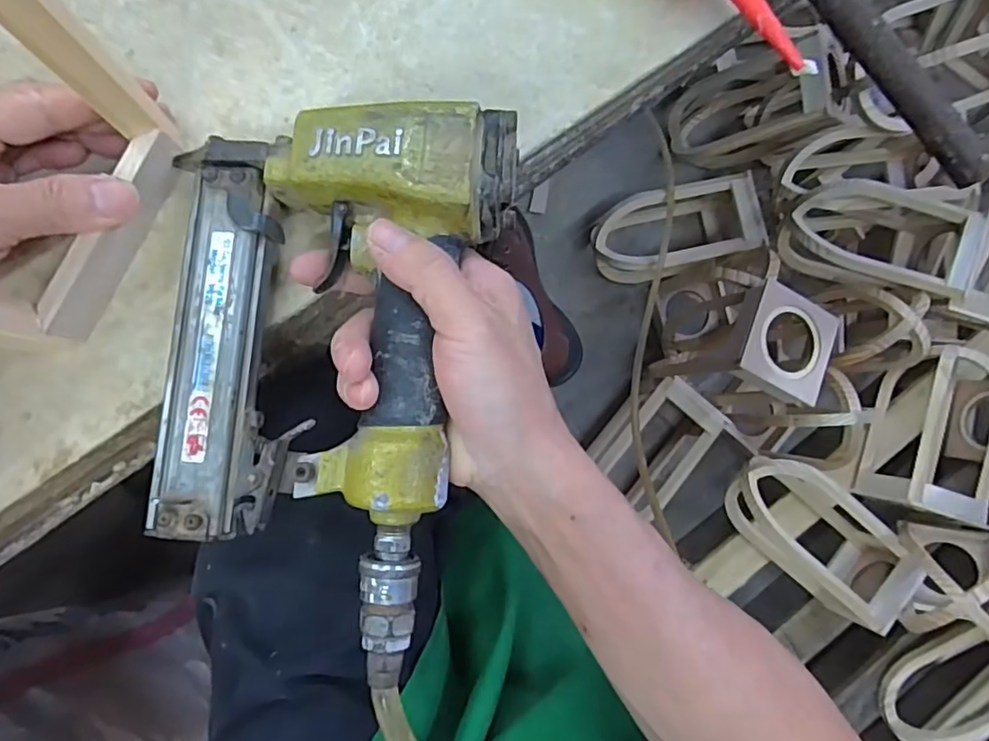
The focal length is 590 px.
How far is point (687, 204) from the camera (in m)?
0.90
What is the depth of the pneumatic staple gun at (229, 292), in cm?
24.6
